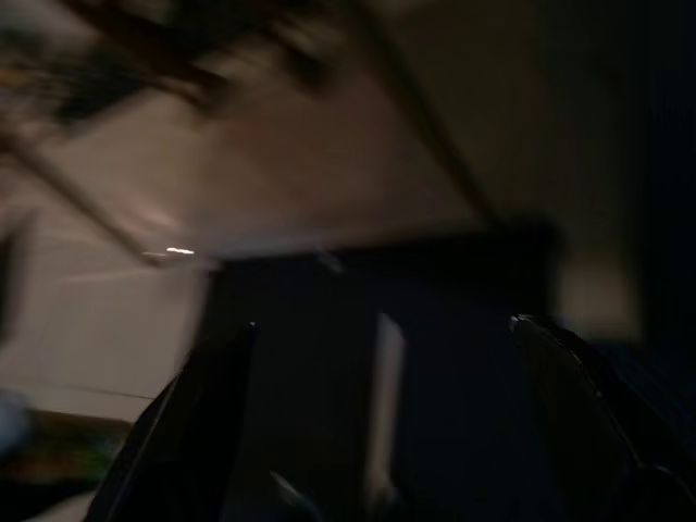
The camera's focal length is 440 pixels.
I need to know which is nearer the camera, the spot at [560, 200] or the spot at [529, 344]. the spot at [529, 344]
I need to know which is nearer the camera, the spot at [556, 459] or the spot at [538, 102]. the spot at [556, 459]
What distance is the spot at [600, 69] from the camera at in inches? about 33.6 inches
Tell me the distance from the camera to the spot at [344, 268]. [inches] about 38.7 inches
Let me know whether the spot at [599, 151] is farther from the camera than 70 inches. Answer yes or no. no
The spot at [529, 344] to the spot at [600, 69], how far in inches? about 37.7 inches
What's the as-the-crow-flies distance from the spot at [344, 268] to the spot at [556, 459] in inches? about 35.2 inches
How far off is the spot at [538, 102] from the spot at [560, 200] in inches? about 9.0 inches
